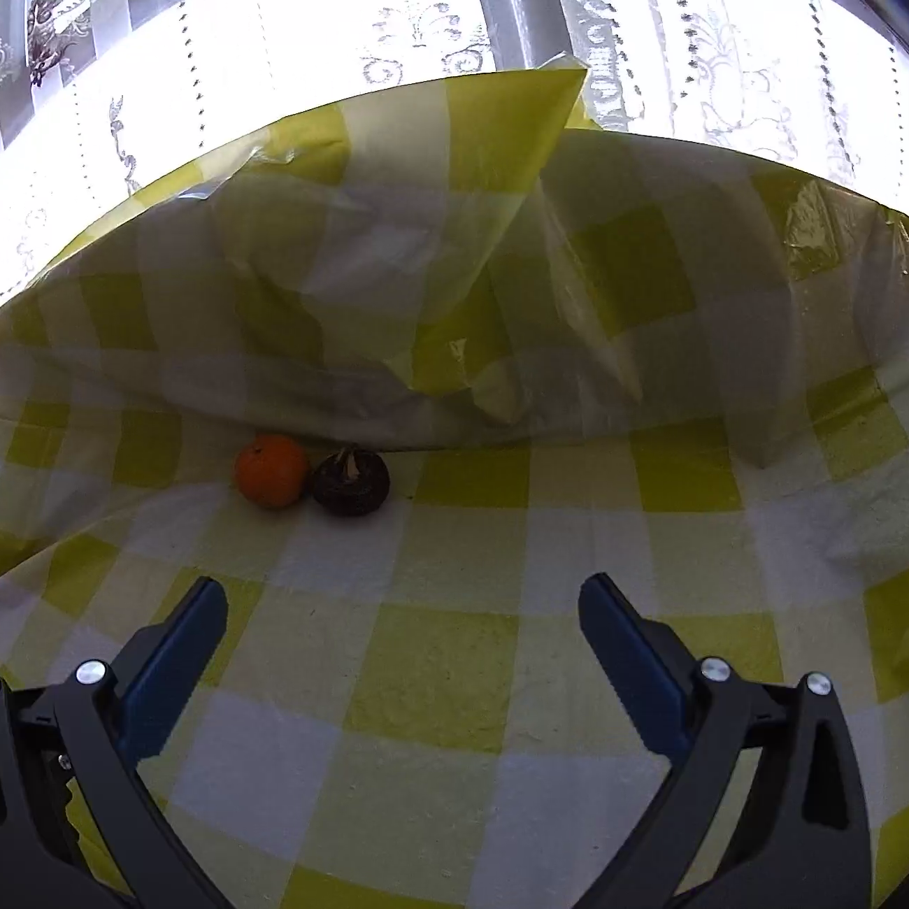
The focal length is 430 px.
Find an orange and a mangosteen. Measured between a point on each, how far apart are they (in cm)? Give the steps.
Orange: at (271, 468), depth ≈ 21.2 cm
Mangosteen: at (353, 477), depth ≈ 20.2 cm
Difference across the image ≈ 4.4 cm
Depth difference = 21.2 - 20.2 = 1.0 cm
Distance = sqrt(difference across the image^2 + depth difference^2) = sqrt(4.4^2 + 1.0^2) = 4.5 cm
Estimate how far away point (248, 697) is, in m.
0.145
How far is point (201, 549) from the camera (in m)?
0.212
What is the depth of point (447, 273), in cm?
15.3
